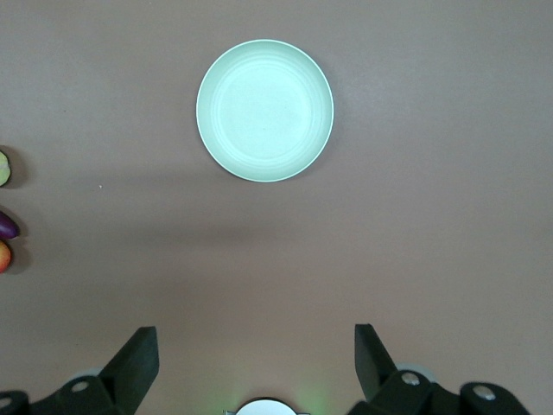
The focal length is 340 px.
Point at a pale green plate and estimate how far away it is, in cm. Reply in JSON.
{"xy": [265, 107], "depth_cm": 56.1}
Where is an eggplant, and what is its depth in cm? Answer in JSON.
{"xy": [9, 228], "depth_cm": 60.0}
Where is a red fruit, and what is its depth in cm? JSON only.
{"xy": [4, 251], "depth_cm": 60.6}
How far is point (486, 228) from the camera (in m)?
0.603
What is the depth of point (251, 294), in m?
0.644
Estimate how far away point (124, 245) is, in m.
0.626
